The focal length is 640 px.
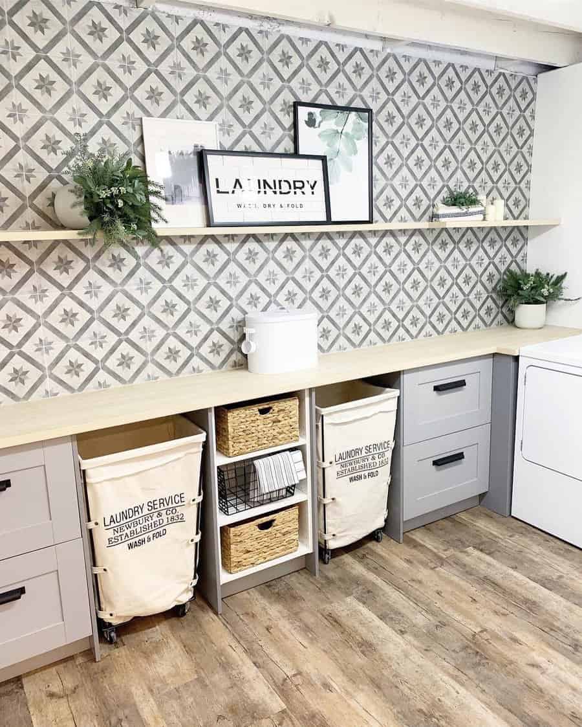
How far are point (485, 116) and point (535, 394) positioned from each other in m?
1.57

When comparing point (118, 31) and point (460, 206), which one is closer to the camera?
point (118, 31)

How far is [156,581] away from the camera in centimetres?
237

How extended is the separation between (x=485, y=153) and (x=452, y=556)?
216 cm

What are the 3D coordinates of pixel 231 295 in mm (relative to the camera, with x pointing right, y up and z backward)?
(-261, 299, -2834)

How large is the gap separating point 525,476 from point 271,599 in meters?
1.39

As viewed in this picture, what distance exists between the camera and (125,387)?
2.60 metres

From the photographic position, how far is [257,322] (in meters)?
2.66

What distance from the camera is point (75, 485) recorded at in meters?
2.12

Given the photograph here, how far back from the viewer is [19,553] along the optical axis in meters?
2.05

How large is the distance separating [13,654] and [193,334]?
1.35m

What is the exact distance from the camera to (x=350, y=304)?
3.20 meters

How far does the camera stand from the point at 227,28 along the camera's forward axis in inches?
104

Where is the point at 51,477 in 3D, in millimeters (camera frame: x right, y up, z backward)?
(-772, -367, -2072)

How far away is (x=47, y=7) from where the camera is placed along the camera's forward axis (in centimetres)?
227

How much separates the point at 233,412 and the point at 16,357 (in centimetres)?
83

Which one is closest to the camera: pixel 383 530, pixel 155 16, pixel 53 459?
pixel 53 459

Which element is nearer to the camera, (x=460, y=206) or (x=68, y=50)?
(x=68, y=50)

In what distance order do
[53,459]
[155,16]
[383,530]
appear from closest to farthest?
1. [53,459]
2. [155,16]
3. [383,530]

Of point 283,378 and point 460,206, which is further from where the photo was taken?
point 460,206

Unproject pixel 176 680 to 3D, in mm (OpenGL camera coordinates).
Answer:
(-385, -1061, -2160)

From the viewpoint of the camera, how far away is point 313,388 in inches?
102

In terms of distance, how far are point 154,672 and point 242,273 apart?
1610mm
